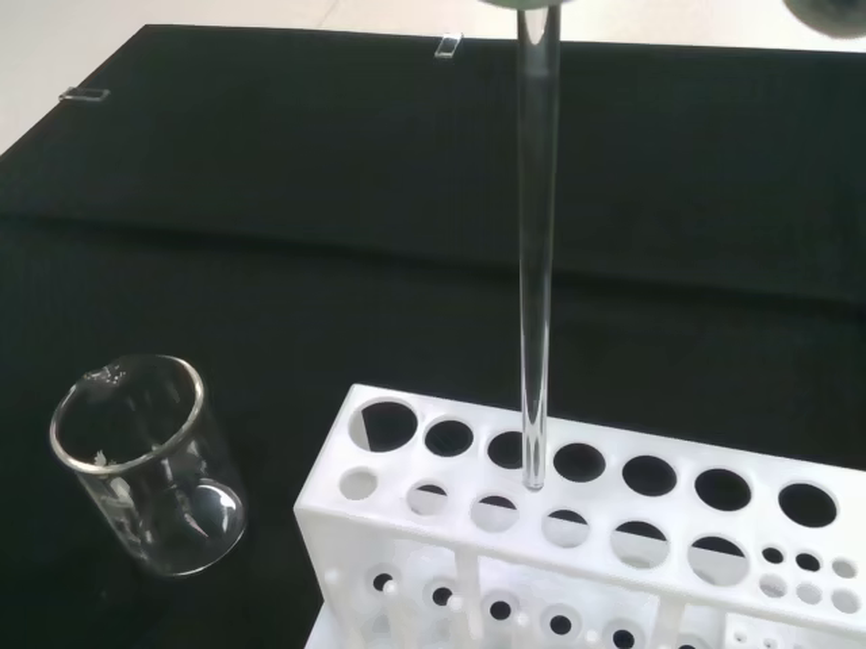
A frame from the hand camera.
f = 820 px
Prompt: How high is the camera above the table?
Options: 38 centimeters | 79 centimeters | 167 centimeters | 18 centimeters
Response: 38 centimeters

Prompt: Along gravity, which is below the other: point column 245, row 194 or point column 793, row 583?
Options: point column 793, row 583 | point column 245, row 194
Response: point column 245, row 194

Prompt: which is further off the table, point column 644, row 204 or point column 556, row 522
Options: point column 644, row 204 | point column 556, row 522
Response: point column 556, row 522

